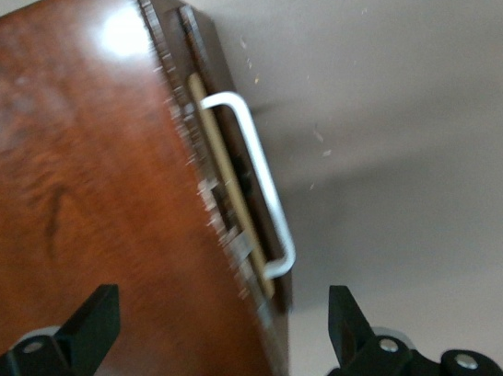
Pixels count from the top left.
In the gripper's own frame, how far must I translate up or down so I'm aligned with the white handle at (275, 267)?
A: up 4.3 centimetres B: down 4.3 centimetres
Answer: B: down 4.3 centimetres
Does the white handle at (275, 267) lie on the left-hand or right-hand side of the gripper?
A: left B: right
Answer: B: right
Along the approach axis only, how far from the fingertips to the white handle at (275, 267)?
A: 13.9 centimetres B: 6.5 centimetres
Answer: A: 13.9 centimetres
